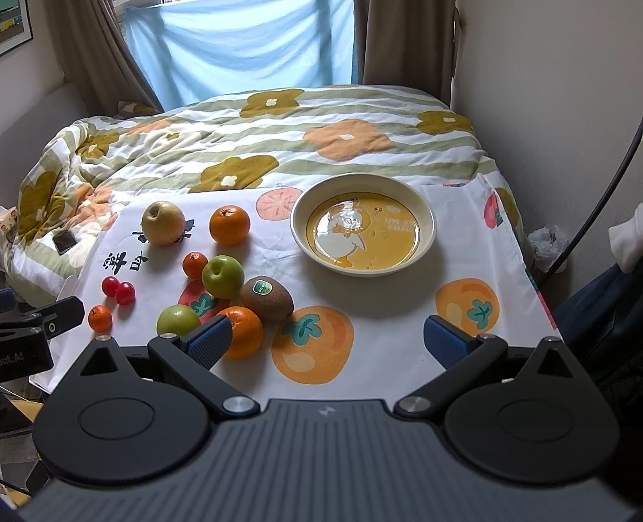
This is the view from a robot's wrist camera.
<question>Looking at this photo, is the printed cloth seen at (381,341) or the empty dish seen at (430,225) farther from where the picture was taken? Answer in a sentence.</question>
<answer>For the printed cloth seen at (381,341) versus the empty dish seen at (430,225), the deeper object is the empty dish.</answer>
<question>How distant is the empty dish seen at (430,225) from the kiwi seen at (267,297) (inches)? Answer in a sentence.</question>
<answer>The kiwi seen at (267,297) and the empty dish seen at (430,225) sit about 9.2 inches from each other.</answer>
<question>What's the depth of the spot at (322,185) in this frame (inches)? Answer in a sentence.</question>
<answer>The z-distance from the camera to the spot at (322,185) is 17.8 inches.</answer>
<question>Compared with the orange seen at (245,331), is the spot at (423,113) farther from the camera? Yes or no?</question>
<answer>yes</answer>
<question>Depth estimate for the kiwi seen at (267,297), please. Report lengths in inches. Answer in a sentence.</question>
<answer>The kiwi seen at (267,297) sits 12.7 inches from the camera.</answer>
